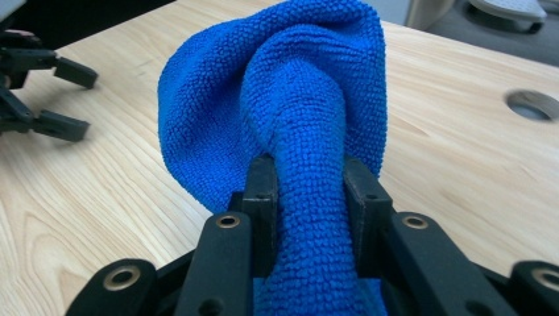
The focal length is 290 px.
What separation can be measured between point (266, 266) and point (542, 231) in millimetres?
224

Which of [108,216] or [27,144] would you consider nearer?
[108,216]

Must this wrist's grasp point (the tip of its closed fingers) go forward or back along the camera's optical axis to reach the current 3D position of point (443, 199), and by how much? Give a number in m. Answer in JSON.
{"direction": "forward", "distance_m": 0.107}

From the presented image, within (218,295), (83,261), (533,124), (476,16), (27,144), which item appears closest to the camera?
(218,295)

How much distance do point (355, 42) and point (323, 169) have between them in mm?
49

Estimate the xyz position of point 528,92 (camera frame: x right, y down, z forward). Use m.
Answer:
(0.258, -0.067, 0.295)

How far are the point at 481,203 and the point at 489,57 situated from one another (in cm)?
22.3

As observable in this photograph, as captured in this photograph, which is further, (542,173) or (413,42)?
(413,42)

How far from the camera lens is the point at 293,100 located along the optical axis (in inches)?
3.72

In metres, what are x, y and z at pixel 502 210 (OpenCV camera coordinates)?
(0.166, 0.039, 0.211)

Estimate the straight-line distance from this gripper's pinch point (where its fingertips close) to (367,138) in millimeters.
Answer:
32

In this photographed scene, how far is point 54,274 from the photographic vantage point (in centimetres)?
20.1

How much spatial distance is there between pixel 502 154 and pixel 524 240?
3.17 inches

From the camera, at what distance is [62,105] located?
0.33m

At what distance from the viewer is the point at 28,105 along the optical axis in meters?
0.34

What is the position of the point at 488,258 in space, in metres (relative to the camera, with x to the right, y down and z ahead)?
(0.139, 0.067, 0.189)

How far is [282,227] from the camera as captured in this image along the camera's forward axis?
0.08 m

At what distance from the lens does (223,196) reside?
0.11 m

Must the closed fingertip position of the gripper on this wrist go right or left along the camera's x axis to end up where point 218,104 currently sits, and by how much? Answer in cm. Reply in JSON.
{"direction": "left", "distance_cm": 3.3}

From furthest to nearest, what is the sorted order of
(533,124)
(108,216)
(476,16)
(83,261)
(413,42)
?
(476,16), (413,42), (533,124), (108,216), (83,261)

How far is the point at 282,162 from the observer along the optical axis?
0.292ft

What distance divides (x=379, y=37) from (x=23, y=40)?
373mm

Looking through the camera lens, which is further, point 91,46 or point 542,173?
point 91,46

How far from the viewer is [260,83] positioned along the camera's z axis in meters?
0.10

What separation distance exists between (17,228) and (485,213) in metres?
0.36

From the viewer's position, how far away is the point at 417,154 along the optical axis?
249 mm

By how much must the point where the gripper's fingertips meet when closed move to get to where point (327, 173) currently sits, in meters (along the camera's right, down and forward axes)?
(0.006, -0.002, -0.027)
